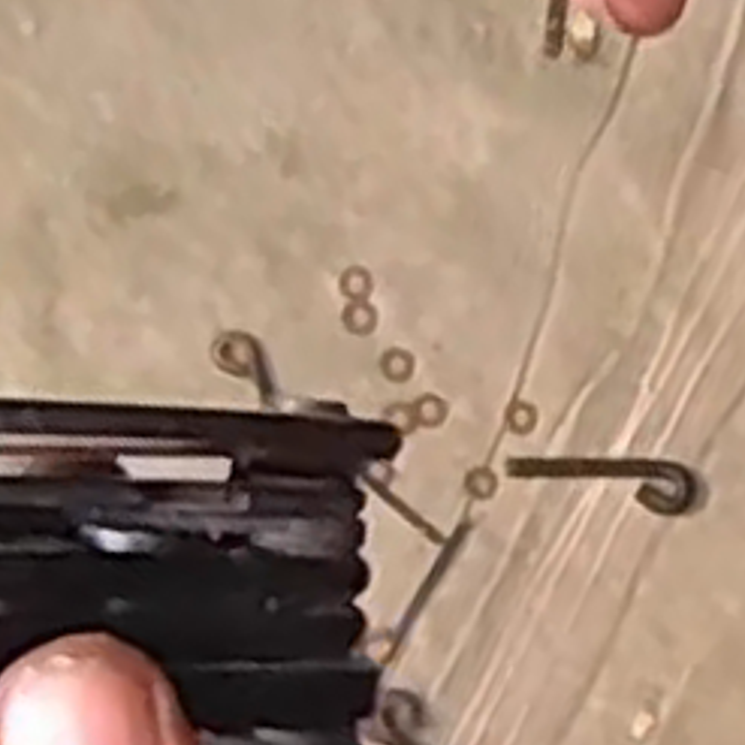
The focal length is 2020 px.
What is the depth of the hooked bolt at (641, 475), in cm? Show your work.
Opposite edges: (510, 457), (701, 505)
Physical span ≈ 6.9 cm
Span in the image = √((701 − 510)² + (505 − 457)²) = 197 px
Distance = focal length × physical span ÷ span in the image = 2020 × 6.9 ÷ 197 = 70.8 cm
